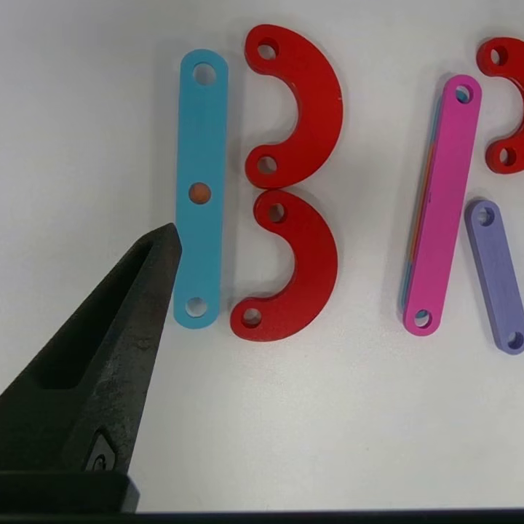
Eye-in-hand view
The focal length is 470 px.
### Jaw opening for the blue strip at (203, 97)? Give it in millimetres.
Around 20 mm.

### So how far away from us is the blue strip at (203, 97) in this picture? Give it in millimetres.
Around 199 mm.

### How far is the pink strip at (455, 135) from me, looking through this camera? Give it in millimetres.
Around 231 mm.

